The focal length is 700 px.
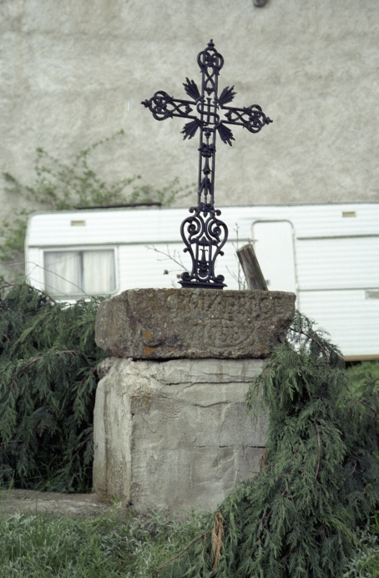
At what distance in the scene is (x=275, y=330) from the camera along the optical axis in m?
3.73

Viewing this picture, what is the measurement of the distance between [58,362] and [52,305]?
1.12 meters

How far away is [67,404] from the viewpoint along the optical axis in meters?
4.50

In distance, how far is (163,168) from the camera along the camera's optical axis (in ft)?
39.2

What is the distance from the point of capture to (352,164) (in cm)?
1202

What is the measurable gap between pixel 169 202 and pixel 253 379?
8405 millimetres

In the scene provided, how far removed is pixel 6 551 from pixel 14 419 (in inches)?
47.2

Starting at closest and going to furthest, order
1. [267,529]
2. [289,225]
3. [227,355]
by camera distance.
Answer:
1. [267,529]
2. [227,355]
3. [289,225]

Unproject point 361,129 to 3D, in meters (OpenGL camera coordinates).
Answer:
(2.96, 2.76, -12.05)

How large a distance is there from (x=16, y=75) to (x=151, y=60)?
7.59 ft

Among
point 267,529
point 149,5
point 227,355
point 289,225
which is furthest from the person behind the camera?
point 149,5

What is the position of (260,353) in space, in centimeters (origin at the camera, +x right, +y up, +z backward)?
(38, -34, -372)

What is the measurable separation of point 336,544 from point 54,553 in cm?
121

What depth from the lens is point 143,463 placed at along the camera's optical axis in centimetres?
356

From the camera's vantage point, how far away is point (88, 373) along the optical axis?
4374mm

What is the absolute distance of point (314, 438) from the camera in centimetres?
324

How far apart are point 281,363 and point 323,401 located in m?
0.27

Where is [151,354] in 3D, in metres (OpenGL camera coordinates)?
(-0.20, -0.34, -3.64)

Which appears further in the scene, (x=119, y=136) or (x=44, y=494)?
(x=119, y=136)

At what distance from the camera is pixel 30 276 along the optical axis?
9.24m

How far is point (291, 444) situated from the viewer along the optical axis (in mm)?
3257

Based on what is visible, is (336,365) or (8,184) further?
(8,184)

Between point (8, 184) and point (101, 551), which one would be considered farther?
point (8, 184)
